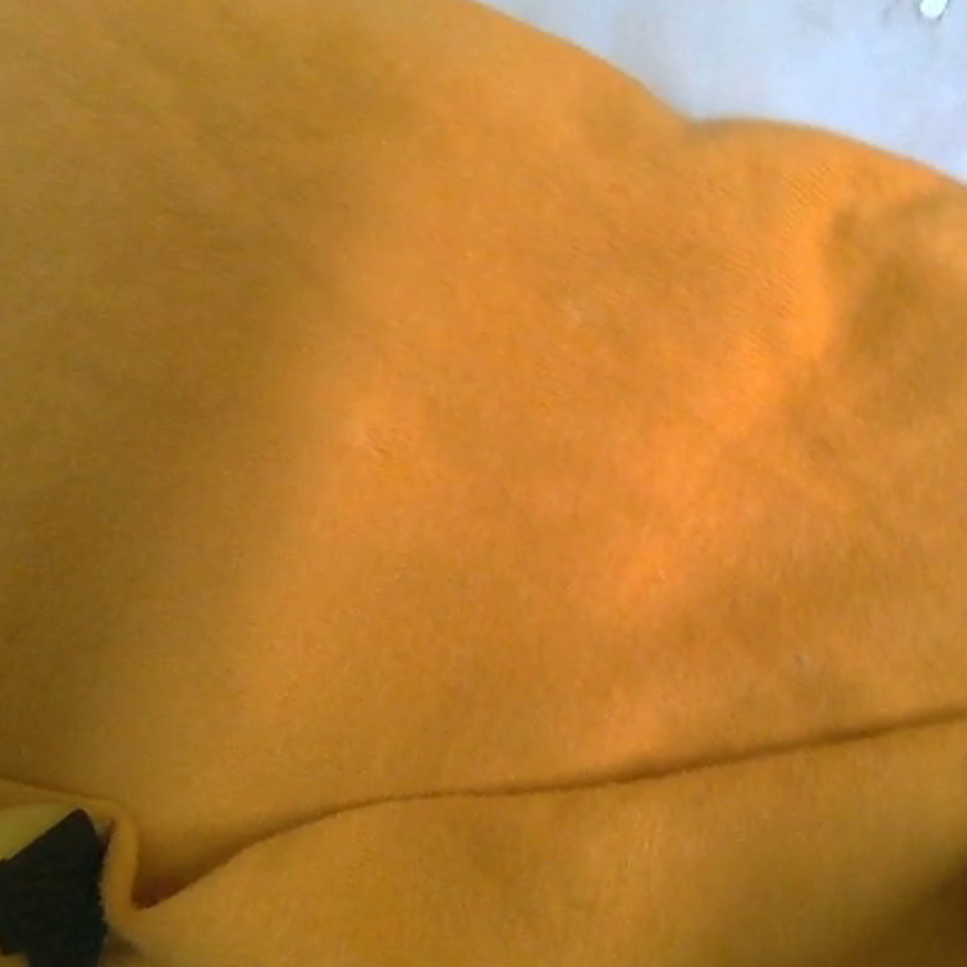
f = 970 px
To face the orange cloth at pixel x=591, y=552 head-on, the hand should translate 0.3 cm right and 2.5 cm up.
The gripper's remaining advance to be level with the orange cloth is 1.8 cm.
